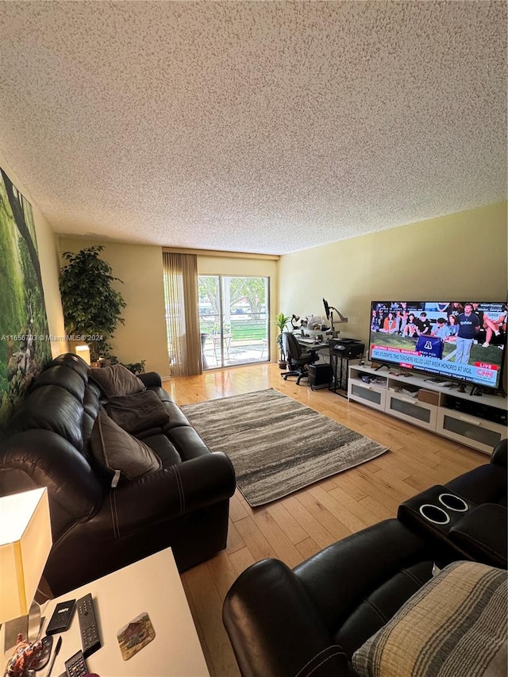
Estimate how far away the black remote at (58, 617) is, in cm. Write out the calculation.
Edges: (74, 599), (46, 635)
Actual size parallel to the image plane: about 14.3 cm
Size in pixels = sqrt((74 - 46)^2 + (635 - 599)^2) = 46 px
Focal length: about 260 px
Depth = focal length * actual size / size in pixels = 260 * 14.3 / 46 = 80.8 cm
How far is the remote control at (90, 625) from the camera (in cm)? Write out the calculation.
Edges: (84, 595), (93, 653)
Actual size parallel to the image plane: about 18.0 cm
Size in pixels = sqrt((93 - 84)^2 + (653 - 595)^2) = 59 px
Depth = focal length * actual size / size in pixels = 260 * 18.0 / 59 = 79.3 cm
